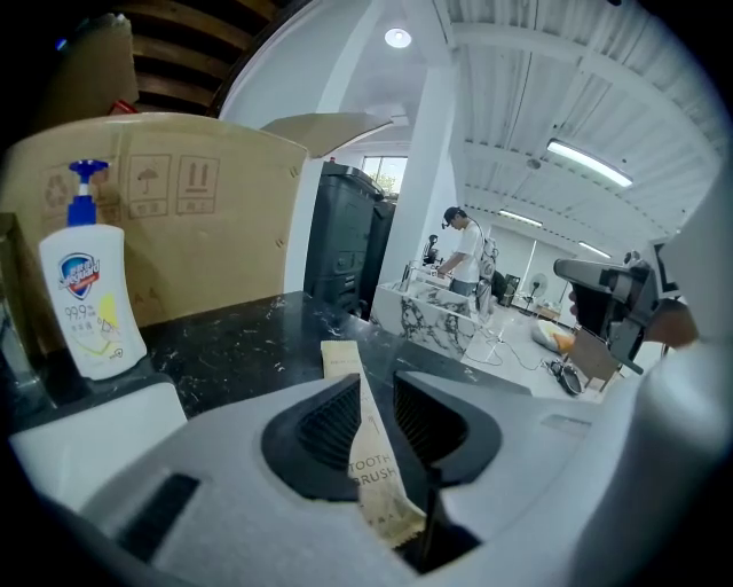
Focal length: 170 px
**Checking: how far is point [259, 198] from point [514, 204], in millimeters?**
Approximately 5120 millimeters.

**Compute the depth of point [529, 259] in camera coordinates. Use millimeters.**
Approximately 4187 millimeters.

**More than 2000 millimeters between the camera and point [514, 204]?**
Yes.

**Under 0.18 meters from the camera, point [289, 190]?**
No.

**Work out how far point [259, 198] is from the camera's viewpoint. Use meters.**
Approximately 0.210 meters.

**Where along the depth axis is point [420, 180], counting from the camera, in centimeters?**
Approximately 105.2 centimeters.

